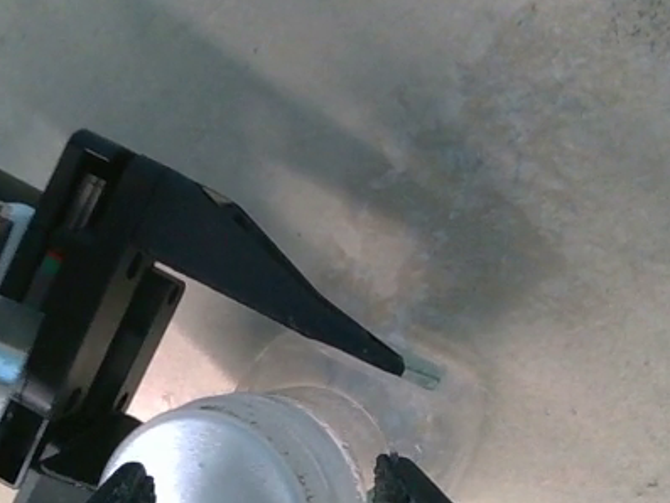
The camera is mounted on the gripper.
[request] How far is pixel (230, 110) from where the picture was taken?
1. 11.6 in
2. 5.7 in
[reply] 1
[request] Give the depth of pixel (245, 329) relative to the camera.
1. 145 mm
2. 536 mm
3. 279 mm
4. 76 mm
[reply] 3
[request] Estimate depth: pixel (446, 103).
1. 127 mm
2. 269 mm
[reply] 2
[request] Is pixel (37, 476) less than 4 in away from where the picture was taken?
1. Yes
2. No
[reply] 2
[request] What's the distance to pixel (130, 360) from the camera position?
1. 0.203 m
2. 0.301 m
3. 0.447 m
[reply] 1
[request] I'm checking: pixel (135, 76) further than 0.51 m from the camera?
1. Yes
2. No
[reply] 2
